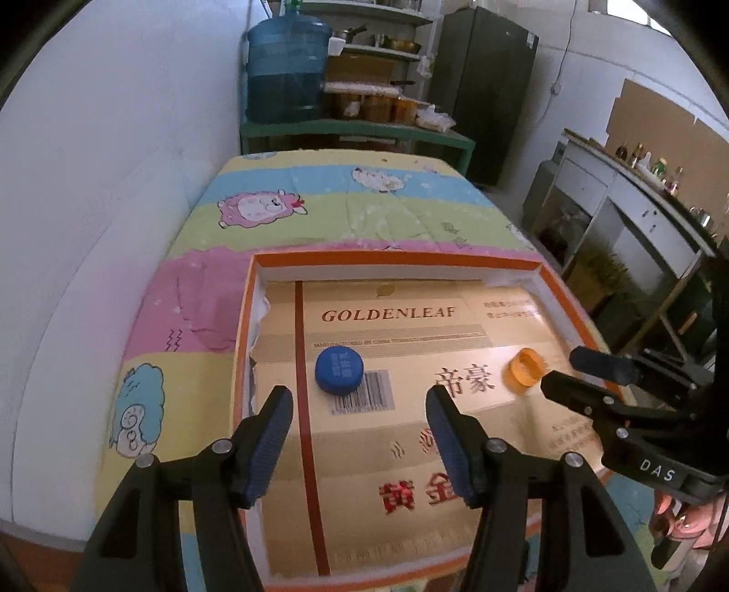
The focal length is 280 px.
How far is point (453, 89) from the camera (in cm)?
130.6
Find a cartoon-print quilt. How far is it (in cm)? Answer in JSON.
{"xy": [319, 218], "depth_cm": 31.7}
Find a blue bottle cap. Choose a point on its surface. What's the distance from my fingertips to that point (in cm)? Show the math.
Where the fingertips would meet: at (360, 390), depth ~ 13.1 cm
Blue bottle cap: at (340, 369), depth ~ 16.5 cm
Forward = object depth - fingertip depth = 16.5 - 13.1 = 3.4 cm
Right of the fingertips ~ -1.2 cm
Down from the fingertips ~ -0.4 cm
Straight-line distance = sqrt(forward**2 + right**2 + down**2) = sqrt(3.4**2 + (-1.2)**2 + (-0.4)**2) = 3.6 cm
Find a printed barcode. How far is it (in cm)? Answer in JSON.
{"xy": [369, 396], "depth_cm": 16.9}
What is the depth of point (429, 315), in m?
0.228
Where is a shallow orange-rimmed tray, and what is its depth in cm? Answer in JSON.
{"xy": [392, 260], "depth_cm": 23.6}
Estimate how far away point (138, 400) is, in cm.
14.6
